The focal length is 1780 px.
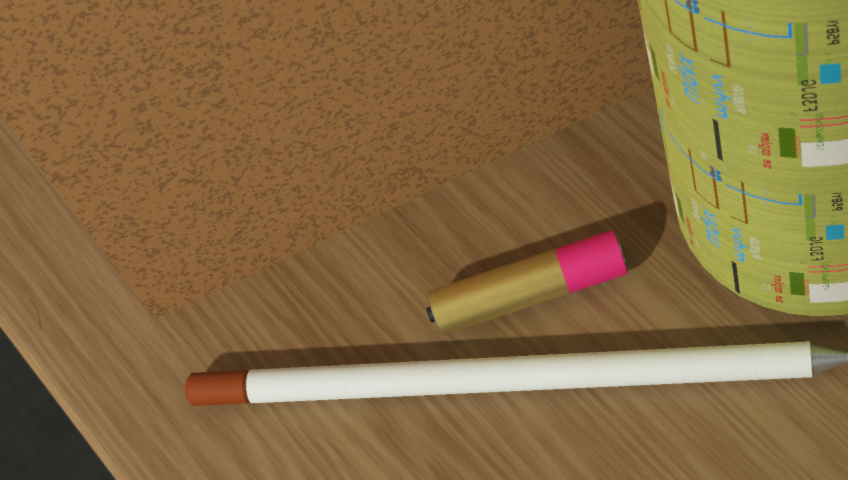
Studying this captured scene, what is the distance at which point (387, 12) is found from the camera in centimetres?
36.5

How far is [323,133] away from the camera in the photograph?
38.9 centimetres

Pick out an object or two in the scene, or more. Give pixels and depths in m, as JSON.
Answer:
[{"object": "pen", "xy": [513, 373], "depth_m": 0.386}]

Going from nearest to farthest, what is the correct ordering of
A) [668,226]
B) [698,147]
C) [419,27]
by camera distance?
1. [698,147]
2. [419,27]
3. [668,226]

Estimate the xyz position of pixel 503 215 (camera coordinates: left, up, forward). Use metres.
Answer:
(-0.018, 0.006, 0.415)

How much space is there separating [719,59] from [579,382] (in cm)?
10.0

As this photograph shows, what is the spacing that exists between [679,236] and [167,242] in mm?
115

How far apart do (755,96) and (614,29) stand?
9.2 cm

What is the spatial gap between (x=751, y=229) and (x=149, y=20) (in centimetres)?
12.5

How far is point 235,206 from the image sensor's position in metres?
0.398

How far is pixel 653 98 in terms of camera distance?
16.60 inches

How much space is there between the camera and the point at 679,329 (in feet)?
1.283

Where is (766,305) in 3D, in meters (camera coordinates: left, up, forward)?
(-0.073, -0.014, 0.382)

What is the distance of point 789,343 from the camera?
1.236ft

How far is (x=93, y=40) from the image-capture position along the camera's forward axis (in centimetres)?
33.9

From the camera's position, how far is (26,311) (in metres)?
0.430

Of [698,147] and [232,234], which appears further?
[232,234]

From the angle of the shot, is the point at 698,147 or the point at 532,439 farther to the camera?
the point at 532,439
